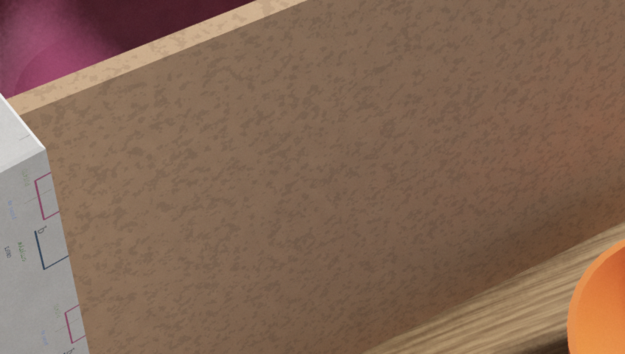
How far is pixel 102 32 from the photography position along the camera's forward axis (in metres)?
0.601

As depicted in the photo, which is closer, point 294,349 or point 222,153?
point 222,153

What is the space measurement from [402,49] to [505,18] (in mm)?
42

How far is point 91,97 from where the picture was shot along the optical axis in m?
0.400

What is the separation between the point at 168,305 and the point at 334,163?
7.7 cm

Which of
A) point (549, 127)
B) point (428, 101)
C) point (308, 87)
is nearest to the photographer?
point (308, 87)

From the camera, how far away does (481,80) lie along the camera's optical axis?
0.500 metres

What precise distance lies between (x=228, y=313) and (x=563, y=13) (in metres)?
0.162

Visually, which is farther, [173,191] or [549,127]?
[549,127]

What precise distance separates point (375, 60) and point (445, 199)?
103mm

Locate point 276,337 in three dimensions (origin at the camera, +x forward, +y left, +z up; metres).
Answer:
(0.553, 0.014, -0.062)

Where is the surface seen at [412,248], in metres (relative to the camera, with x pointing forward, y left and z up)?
(0.560, -0.039, -0.028)

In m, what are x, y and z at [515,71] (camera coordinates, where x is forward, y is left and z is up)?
(0.507, -0.073, 0.038)

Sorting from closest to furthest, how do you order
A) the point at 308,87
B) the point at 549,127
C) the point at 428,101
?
the point at 308,87
the point at 428,101
the point at 549,127

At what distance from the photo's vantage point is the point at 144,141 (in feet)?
1.398

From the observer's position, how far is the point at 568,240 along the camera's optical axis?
0.629 m

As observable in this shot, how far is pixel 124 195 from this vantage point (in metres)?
0.440

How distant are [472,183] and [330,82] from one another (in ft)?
0.375

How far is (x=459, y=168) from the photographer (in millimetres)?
535

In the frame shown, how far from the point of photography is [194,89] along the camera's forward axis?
42.1cm

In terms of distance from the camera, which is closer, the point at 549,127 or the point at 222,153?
the point at 222,153

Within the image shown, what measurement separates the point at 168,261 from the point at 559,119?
0.552 feet

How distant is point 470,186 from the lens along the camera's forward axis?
549 millimetres
